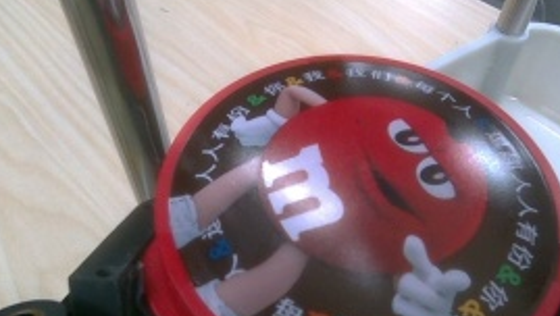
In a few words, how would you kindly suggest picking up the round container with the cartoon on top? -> Grip its sides gently, keeping it level
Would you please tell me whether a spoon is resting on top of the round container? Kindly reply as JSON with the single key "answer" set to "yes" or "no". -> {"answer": "no"}
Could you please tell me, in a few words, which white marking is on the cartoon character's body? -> A lowercase letter m
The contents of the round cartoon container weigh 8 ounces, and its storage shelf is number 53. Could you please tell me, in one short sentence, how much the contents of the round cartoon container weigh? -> The contents weigh 8 ounces.
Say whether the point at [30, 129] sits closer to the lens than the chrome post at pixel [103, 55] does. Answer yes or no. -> No
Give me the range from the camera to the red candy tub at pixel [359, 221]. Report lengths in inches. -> 3
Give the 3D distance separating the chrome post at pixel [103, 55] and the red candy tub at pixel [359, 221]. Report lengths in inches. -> 2
